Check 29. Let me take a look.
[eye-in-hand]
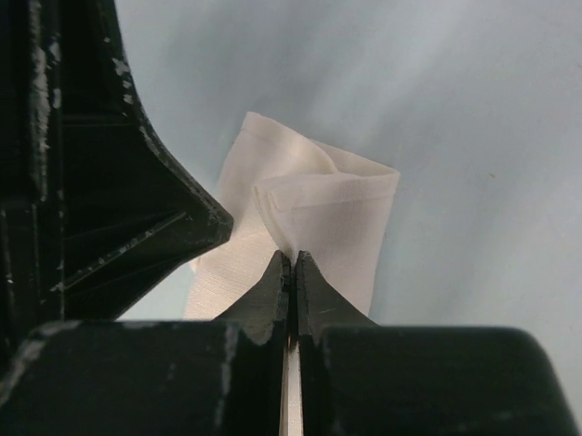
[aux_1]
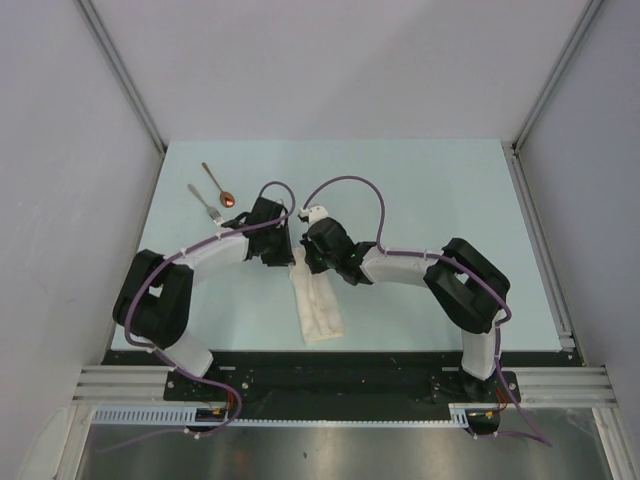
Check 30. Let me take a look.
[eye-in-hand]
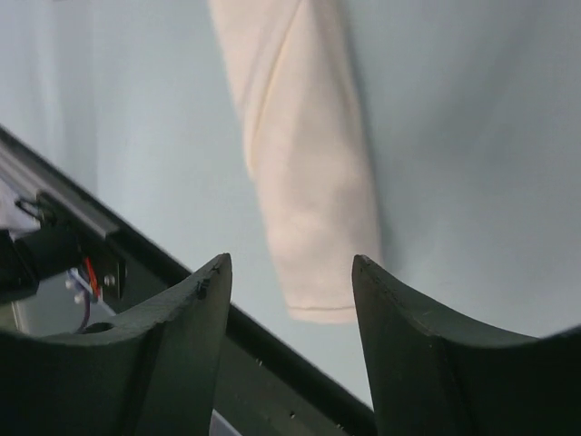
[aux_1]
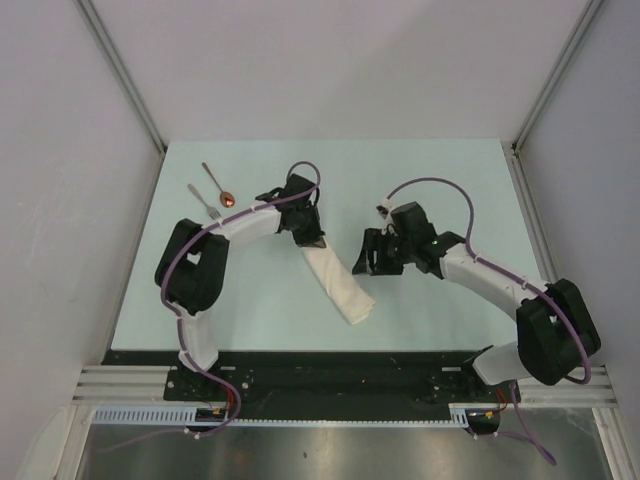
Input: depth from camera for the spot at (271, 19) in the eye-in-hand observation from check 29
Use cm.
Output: 19.3
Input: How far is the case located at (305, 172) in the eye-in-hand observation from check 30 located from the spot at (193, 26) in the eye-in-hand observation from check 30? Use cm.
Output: 14.7
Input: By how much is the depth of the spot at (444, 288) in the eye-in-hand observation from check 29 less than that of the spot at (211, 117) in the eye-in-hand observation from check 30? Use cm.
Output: 11.0
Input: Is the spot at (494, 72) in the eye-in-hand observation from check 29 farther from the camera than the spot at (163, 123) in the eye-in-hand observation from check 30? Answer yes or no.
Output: No.
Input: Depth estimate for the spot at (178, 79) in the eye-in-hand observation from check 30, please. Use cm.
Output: 29.7
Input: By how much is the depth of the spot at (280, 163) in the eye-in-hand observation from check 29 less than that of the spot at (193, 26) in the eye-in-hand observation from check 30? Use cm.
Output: 8.5
